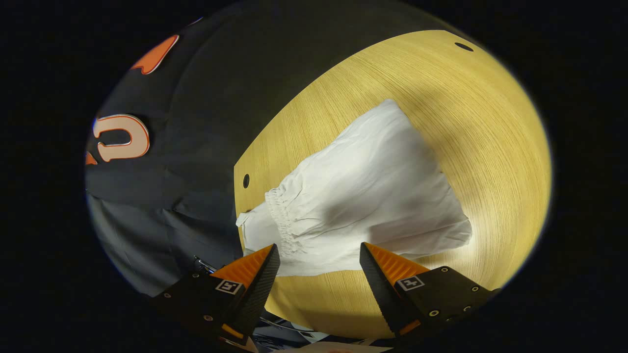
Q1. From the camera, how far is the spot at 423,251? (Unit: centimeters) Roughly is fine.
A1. 13 cm

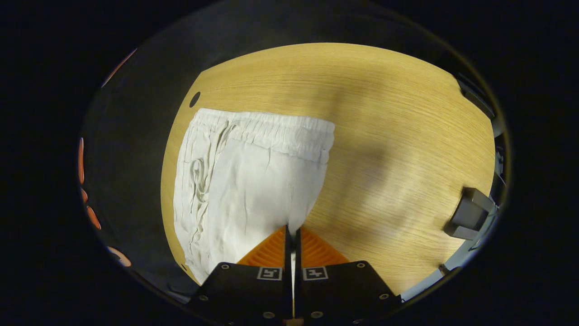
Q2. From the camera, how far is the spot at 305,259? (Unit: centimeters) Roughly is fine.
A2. 8 cm

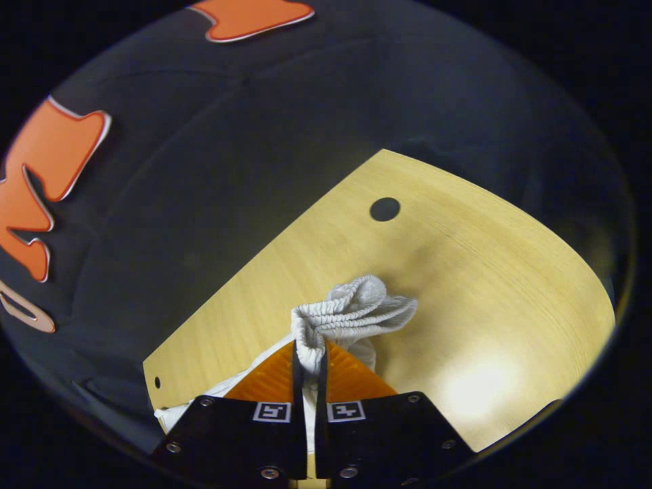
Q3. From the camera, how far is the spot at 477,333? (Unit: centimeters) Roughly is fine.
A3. 18 cm

